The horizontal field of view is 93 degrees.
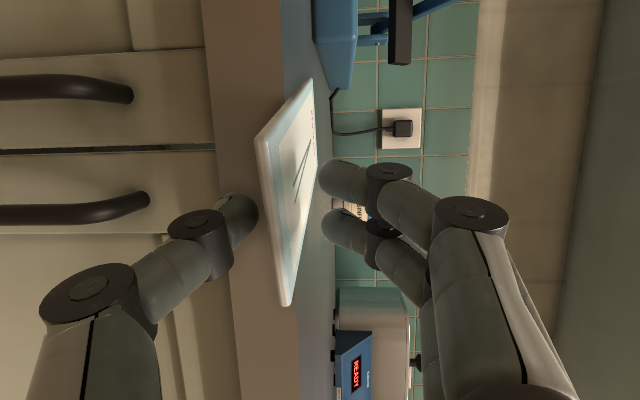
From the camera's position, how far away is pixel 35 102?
6.86 inches

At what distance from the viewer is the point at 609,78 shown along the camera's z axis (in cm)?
58.5

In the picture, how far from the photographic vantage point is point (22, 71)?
0.171 m

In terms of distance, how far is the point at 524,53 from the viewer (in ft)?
2.048

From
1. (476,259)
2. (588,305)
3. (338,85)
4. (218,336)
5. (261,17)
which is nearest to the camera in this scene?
(476,259)

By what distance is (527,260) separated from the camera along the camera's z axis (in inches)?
28.25

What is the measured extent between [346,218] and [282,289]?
37mm

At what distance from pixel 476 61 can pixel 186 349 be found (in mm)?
716

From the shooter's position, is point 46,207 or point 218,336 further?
point 218,336

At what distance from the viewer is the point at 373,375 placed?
0.544 meters

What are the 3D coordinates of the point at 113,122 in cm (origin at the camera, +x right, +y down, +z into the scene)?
(-11.8, -4.4, 17.3)

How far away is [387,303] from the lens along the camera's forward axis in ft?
1.853

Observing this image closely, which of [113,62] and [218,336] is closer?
[113,62]

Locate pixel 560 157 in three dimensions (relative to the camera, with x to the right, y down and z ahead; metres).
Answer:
(0.526, -0.093, 0.662)

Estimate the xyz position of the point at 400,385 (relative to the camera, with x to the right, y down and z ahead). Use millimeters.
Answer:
(145, 334, 545)

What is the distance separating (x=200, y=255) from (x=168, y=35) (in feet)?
0.432

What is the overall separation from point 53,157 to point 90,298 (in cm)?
15.9

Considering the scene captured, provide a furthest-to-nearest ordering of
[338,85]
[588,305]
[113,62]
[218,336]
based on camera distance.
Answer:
[588,305]
[338,85]
[218,336]
[113,62]

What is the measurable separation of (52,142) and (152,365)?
0.597 feet

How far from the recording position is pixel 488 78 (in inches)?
25.18

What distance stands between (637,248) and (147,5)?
77.3 centimetres

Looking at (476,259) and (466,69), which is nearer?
(476,259)

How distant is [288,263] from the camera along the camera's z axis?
4.57 inches
